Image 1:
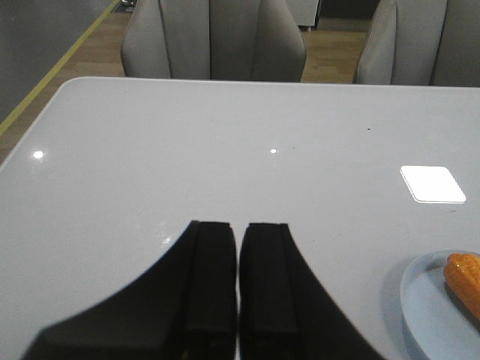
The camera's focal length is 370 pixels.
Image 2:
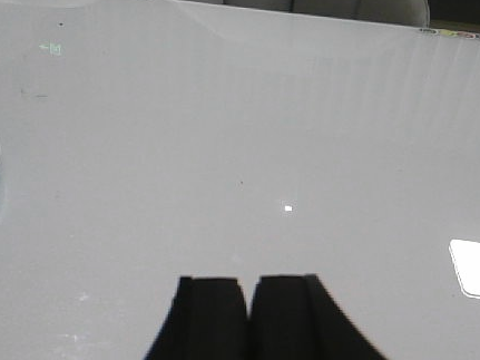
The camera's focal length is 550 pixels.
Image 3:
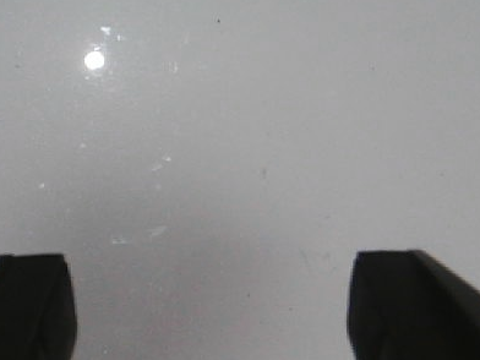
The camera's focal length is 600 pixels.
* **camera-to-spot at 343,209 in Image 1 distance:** 536 mm
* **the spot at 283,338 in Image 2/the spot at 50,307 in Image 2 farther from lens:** The spot at 50,307 in Image 2
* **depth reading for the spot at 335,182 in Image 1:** 582 mm
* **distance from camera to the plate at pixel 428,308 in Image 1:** 418 mm
